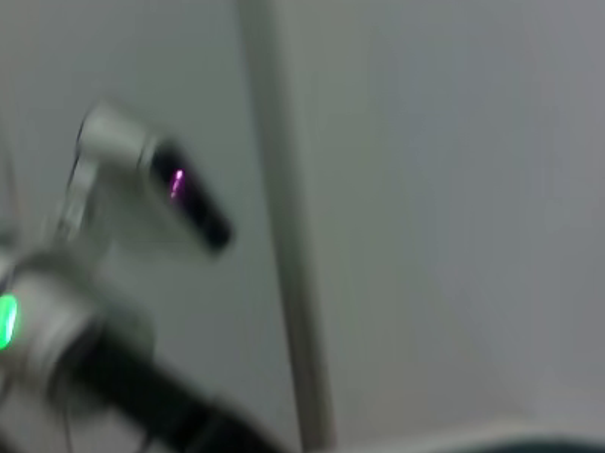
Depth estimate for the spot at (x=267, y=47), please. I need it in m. 1.29
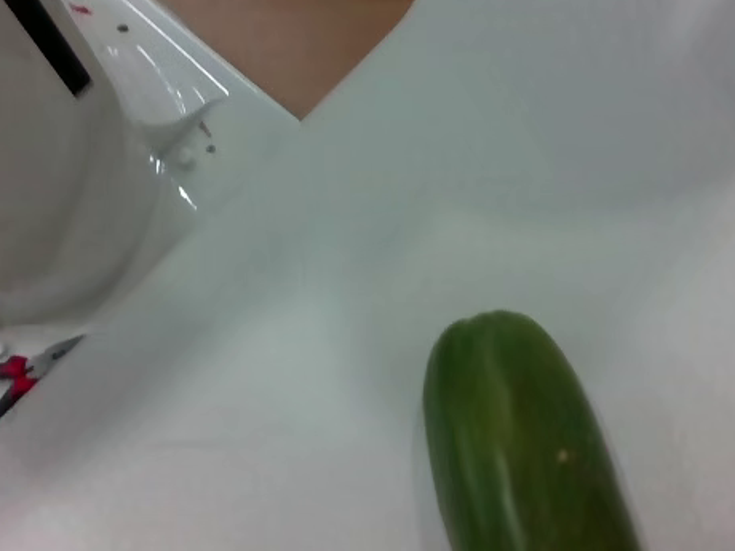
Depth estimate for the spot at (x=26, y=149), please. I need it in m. 0.64
